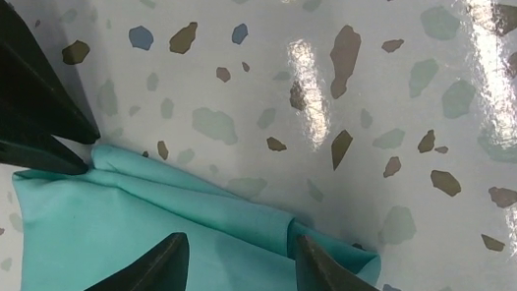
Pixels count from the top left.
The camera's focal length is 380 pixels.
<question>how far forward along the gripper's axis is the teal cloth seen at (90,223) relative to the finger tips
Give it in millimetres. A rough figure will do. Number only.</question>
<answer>45</answer>
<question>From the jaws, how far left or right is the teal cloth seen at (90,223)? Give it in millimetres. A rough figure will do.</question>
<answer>88 left</answer>
